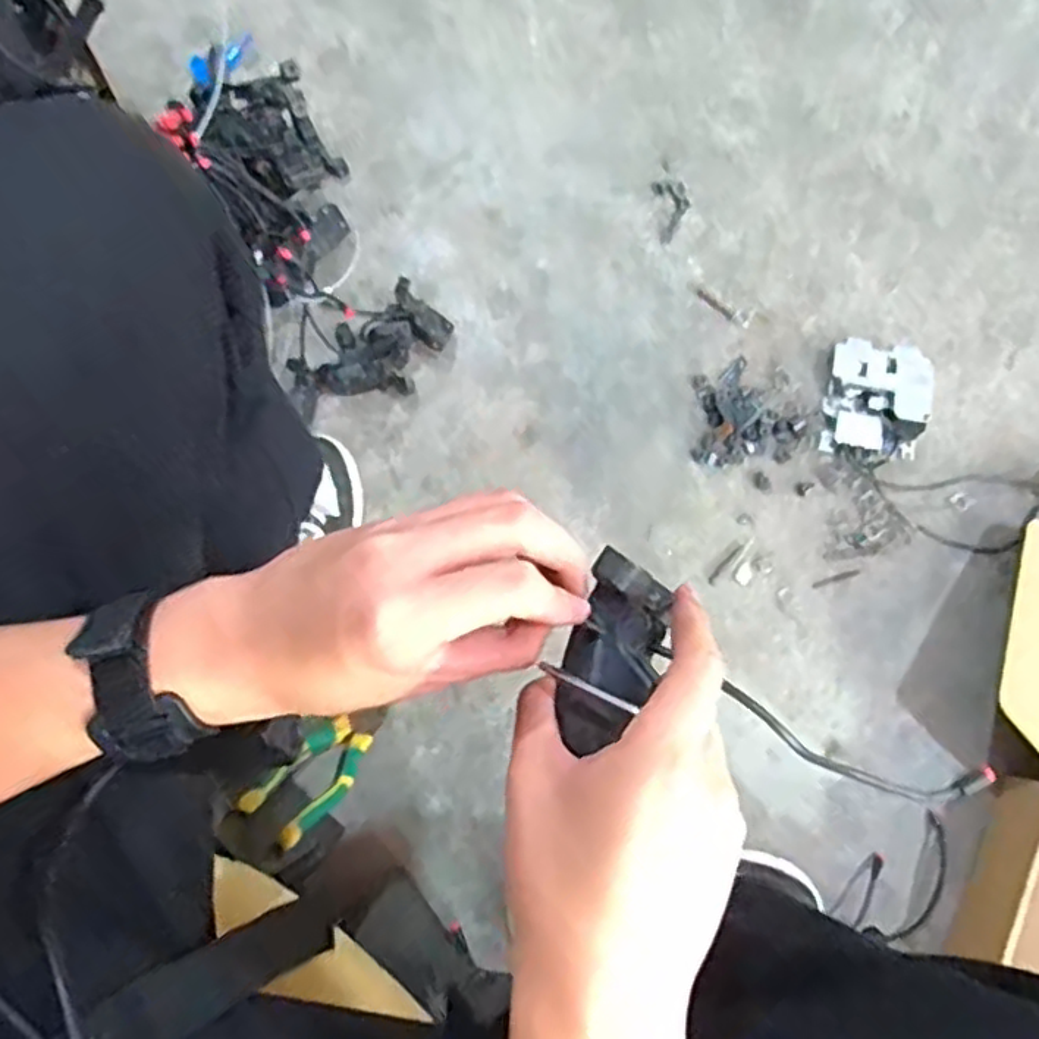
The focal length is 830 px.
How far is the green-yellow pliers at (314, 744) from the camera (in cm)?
67.8
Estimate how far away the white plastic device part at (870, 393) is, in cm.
82.5
